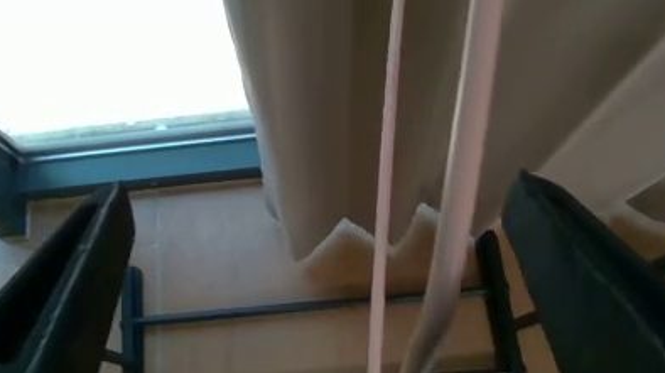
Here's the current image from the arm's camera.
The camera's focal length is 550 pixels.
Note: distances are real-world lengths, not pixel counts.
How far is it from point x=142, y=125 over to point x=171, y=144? It comes to 7.4cm.
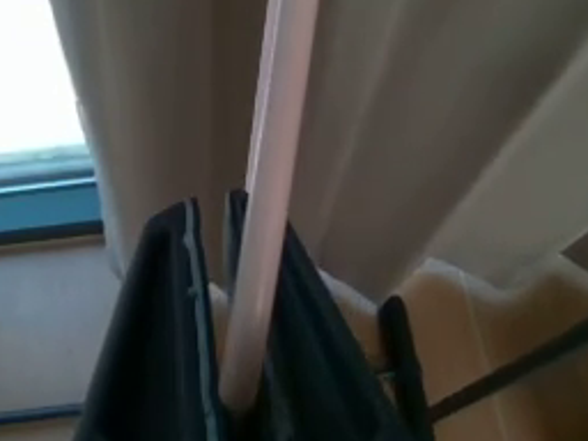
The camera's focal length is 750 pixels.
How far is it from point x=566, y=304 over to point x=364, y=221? It comes to 48.2cm.
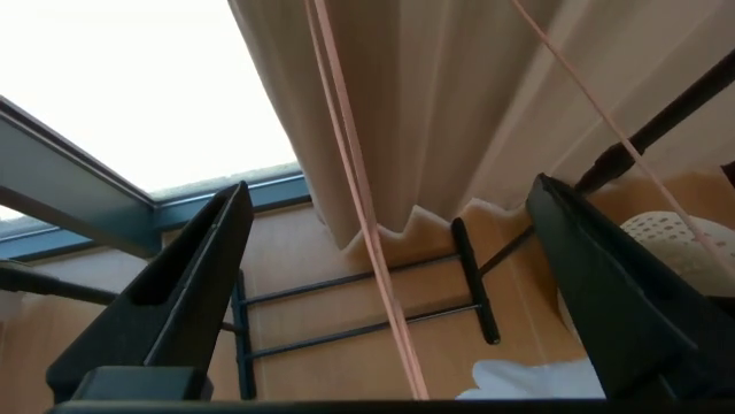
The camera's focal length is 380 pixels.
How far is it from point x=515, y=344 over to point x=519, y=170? It comes to 50.9cm.
